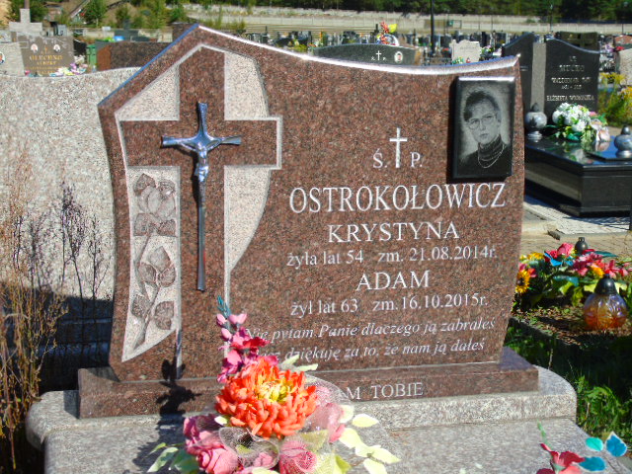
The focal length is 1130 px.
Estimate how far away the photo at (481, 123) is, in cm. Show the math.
Edges: (484, 77), (480, 182)
Actual span ≈ 28.8 cm
Span in the image = √((484 - 480)² + (182 - 77)²) = 105 px
Depth = focal length · actual span / span in the image = 1130 · 28.8 / 105 = 309.9 cm
